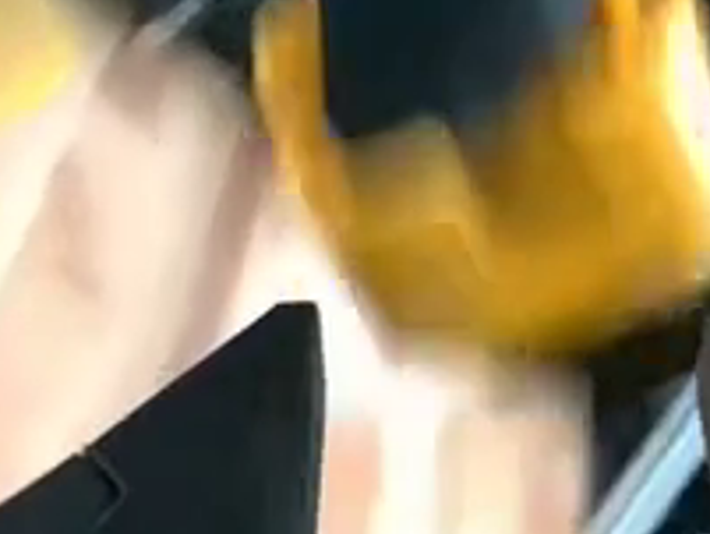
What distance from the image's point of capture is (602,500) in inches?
23.48

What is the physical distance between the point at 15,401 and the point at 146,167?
0.384 feet

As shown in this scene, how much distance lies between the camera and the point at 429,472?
1.646 feet

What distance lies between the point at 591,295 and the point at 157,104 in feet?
1.278

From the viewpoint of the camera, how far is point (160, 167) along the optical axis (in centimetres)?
45.0

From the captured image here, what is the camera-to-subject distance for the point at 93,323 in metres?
0.396

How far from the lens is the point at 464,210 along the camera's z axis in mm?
92

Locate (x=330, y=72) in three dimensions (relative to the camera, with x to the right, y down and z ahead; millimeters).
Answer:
(-2, -14, 84)

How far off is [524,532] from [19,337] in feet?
0.877

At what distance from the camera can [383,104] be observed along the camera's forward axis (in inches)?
3.24

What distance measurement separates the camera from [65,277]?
0.395 m

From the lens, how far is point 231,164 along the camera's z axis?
485mm

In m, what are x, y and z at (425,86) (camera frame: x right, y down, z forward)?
(0.005, -0.013, 0.081)

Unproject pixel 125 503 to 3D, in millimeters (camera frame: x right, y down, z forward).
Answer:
(-13, 14, 69)

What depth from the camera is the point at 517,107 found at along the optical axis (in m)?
0.090
